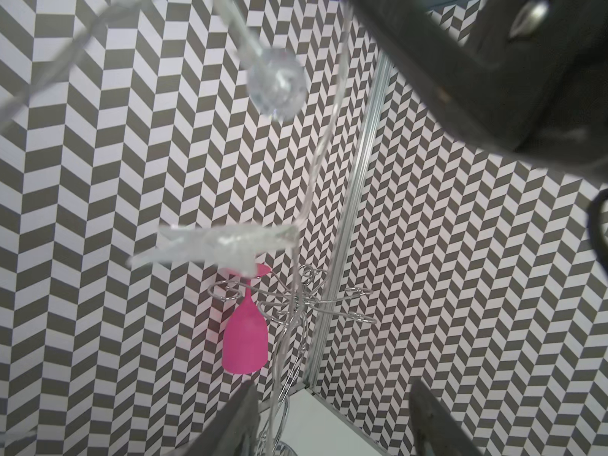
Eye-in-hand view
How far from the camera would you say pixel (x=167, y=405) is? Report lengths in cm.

44.6 cm

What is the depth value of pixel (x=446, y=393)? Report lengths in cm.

56.4 cm

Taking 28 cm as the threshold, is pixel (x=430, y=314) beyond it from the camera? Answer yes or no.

Yes

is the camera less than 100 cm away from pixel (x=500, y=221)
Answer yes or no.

Yes

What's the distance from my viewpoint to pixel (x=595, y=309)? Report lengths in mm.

432 mm

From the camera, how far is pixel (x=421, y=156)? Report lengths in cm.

63.0 cm

